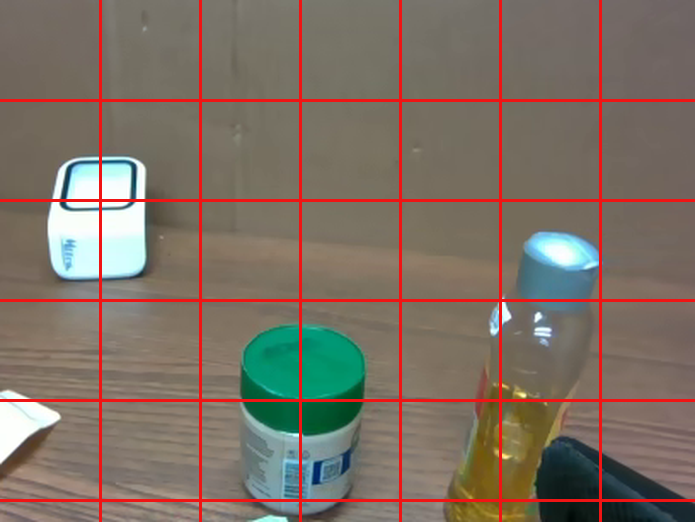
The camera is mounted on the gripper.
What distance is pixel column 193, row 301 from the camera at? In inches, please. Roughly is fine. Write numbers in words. Nineteen inches.
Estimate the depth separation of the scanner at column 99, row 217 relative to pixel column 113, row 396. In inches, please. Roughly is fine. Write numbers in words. Five inches.
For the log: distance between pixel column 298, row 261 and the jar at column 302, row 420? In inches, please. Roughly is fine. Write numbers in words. Thirteen inches.
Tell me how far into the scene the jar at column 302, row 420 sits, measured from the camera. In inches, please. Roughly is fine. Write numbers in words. Eleven inches.
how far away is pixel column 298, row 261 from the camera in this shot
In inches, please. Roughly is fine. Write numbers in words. Twenty-three inches.
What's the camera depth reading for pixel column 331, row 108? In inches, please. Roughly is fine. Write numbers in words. Twenty-three inches.
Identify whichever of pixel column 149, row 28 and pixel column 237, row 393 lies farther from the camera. Pixel column 149, row 28.
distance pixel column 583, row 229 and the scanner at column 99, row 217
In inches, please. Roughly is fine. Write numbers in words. Nineteen inches.
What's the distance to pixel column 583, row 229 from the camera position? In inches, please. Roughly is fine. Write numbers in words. Twenty-four inches.
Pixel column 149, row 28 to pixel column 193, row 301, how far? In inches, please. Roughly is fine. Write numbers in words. Twelve inches.
